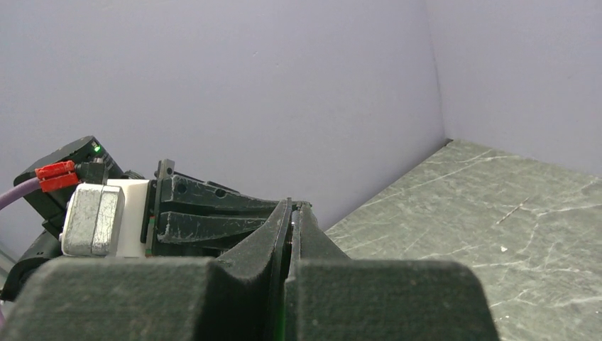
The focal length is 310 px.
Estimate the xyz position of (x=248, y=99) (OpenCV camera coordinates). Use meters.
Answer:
(-0.119, -0.143, 0.633)

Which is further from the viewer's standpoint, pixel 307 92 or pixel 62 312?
pixel 307 92

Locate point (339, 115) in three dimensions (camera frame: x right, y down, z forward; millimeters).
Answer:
(80, -129, 746)

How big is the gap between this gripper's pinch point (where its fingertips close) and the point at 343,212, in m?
0.716

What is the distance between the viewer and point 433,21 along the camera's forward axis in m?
0.774

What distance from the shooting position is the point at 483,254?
58.3cm

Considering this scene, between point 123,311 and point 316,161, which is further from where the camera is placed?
point 316,161

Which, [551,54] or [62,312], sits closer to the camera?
[62,312]

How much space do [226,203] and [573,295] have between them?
0.556 m

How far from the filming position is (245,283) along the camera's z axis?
0.138ft

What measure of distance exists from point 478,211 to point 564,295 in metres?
0.220

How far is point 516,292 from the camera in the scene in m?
0.508

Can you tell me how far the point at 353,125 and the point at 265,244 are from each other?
2.328ft

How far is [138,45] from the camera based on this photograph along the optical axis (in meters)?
0.520

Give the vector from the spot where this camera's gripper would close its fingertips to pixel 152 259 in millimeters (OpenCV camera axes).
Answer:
(-11, -9, -115)

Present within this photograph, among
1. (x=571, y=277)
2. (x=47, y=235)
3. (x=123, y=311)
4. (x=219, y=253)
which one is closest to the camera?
(x=123, y=311)

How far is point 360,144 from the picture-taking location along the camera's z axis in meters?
0.803

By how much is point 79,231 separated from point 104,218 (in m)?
0.014

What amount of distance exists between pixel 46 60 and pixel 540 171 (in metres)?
0.980

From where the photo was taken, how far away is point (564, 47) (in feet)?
1.856

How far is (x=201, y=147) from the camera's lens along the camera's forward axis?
61.9 centimetres

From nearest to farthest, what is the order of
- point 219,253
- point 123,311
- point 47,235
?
point 123,311 → point 219,253 → point 47,235

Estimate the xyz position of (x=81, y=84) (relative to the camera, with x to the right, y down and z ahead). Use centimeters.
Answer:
(-37.0, -13.8, 50.2)

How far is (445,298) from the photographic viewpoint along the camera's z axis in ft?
0.101

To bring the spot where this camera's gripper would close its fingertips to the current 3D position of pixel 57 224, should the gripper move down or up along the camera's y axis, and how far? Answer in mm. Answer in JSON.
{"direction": "down", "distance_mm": 29}

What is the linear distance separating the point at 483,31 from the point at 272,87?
0.485 metres

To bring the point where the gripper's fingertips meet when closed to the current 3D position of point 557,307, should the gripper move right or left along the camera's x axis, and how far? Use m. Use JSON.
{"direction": "right", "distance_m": 0.392}
